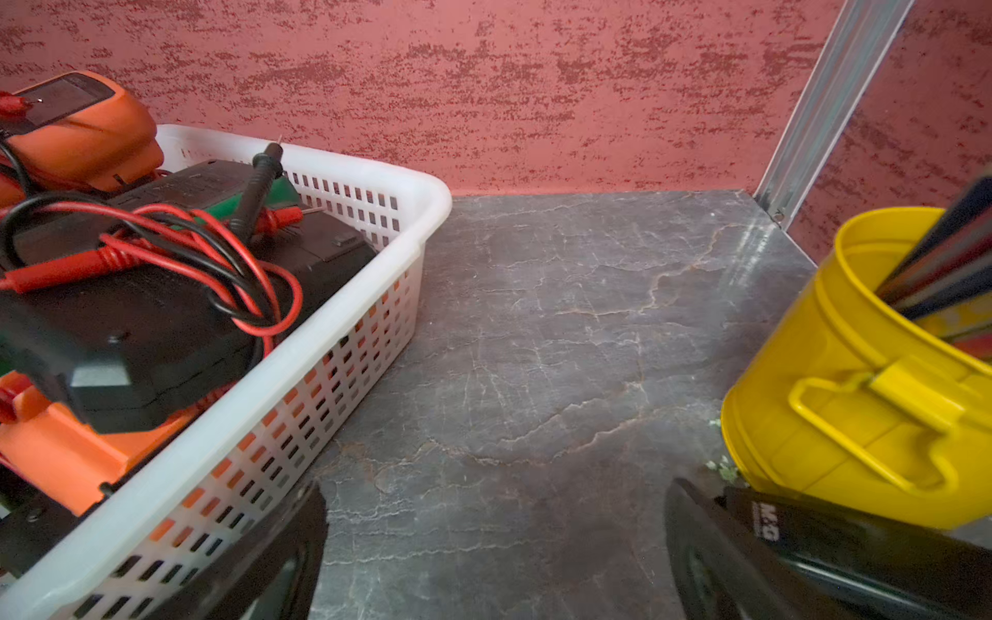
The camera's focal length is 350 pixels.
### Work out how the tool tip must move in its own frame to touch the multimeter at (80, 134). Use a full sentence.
The TCP reaches the multimeter at (80, 134) after a tool-frame translation of 0.235 m to the left, 0.080 m up and 0.152 m forward.

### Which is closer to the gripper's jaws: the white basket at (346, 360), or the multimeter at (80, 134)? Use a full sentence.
Between the white basket at (346, 360) and the multimeter at (80, 134), my fingertips are closest to the white basket.

